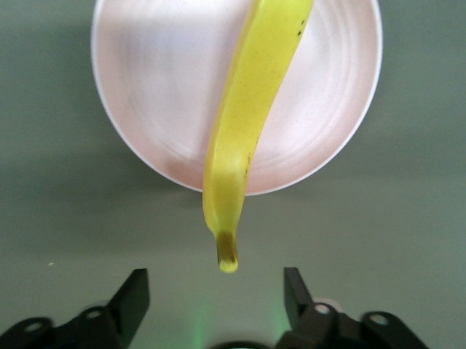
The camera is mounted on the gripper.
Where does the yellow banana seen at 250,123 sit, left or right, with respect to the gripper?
Right

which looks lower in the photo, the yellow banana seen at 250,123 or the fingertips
The fingertips

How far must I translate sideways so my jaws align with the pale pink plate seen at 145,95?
Left by 0.058 metres

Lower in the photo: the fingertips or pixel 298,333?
Pixel 298,333

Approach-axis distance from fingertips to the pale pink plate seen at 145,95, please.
0.067 metres

